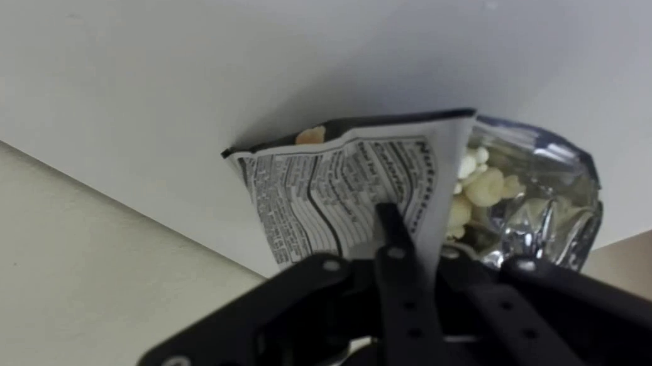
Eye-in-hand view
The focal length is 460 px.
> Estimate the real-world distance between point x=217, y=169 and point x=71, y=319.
16.1 cm or so.
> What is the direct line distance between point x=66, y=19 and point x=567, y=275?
About 23.6 cm, straight-line.
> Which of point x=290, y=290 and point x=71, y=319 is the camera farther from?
My answer is point x=71, y=319.
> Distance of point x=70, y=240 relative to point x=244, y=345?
About 31.3 cm apart.
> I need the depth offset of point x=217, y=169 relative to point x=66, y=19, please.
My estimate is 7.1 cm.
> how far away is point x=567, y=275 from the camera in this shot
Close to 11.7 cm.
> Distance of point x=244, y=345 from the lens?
It's roughly 9.0 cm from the lens.
